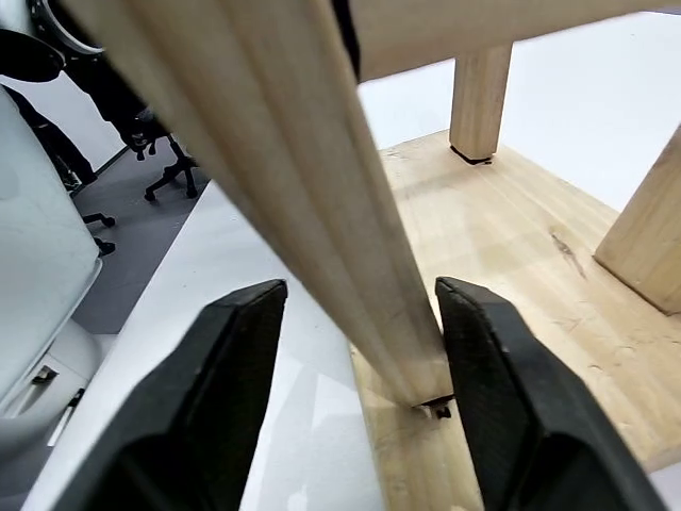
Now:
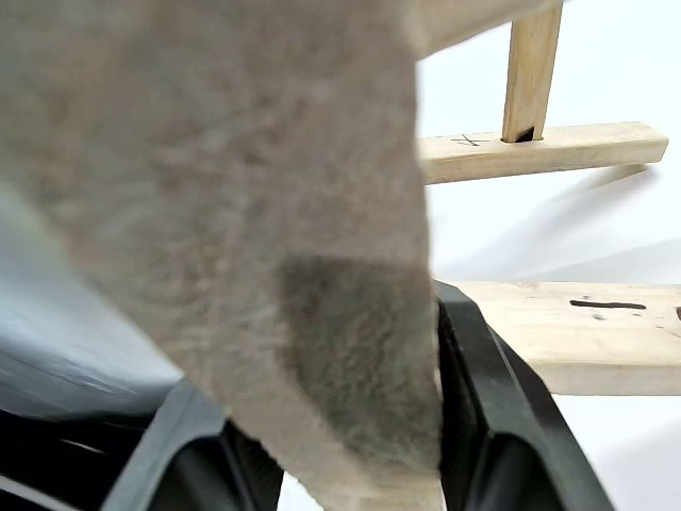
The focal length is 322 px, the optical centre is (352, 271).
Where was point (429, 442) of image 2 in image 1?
moved
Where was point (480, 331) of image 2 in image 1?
on the gripper
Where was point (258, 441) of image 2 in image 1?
moved
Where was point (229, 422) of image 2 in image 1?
moved
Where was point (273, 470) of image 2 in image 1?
on the gripper
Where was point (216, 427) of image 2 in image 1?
moved
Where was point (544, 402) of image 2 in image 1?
on the gripper
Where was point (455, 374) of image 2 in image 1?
on the gripper
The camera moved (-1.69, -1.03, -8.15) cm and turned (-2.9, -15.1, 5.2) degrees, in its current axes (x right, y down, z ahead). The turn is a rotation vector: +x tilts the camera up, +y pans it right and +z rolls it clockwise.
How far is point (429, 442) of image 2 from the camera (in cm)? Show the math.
Same point in image 1: it moved, so can't triangulate
Depth ≈ 6.2 cm
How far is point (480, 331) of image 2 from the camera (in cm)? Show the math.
Same point in image 1: it moves with the camera, so can't triangulate
Depth ≈ 6.4 cm
